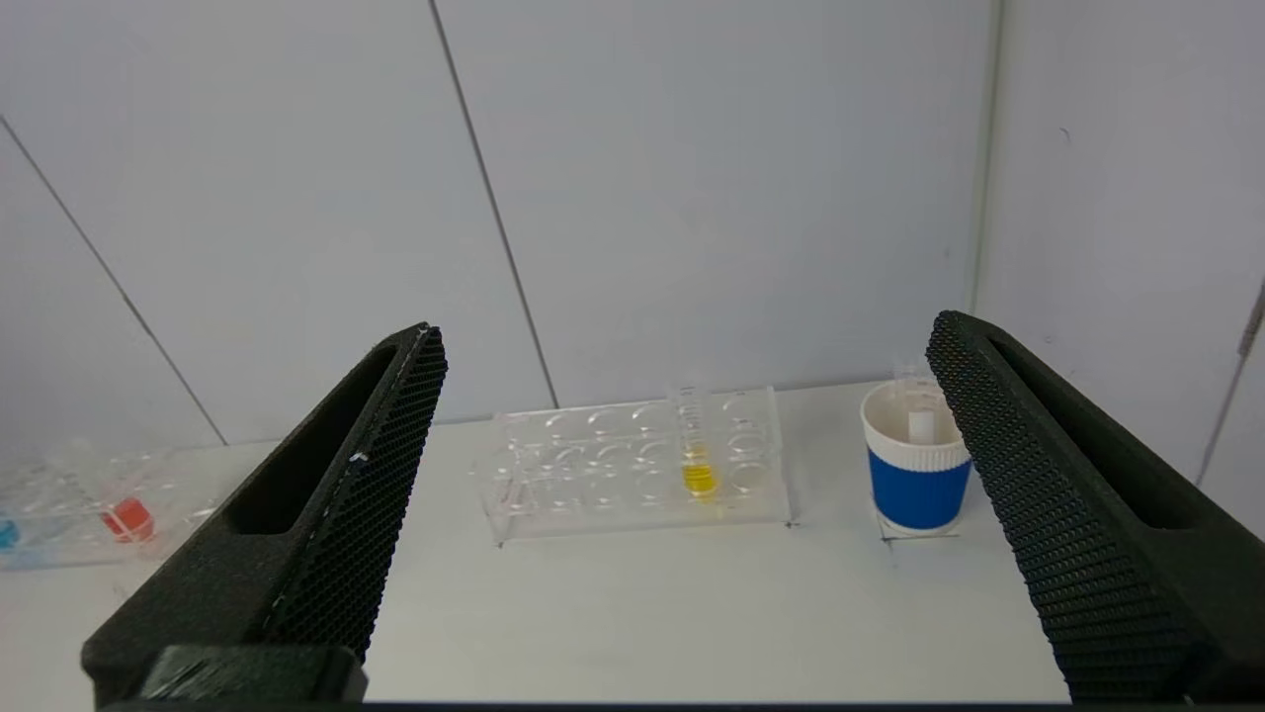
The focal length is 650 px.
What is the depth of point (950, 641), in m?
0.38
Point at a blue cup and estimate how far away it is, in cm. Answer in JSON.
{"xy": [917, 465], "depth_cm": 40.9}
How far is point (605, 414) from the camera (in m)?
0.63
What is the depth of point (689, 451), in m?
0.49
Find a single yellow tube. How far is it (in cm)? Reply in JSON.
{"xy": [699, 445], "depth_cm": 49.3}
